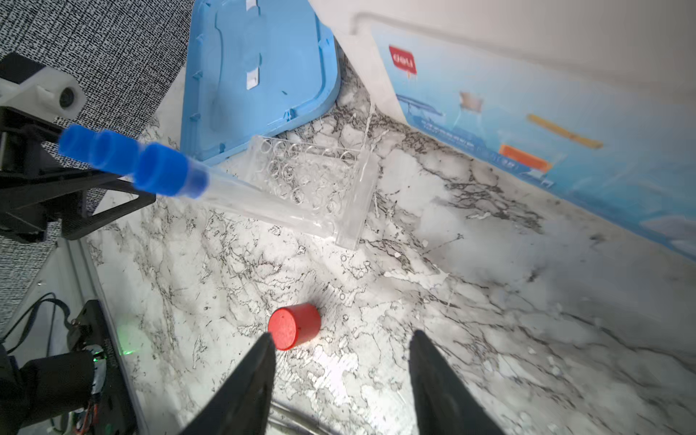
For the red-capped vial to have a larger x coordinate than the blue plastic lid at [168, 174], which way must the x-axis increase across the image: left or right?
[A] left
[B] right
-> B
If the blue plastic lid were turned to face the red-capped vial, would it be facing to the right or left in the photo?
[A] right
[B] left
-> A
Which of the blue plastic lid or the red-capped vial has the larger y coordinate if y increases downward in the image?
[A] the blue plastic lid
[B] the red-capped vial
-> B
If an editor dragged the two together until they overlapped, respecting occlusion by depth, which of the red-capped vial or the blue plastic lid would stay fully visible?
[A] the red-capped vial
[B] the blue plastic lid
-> B
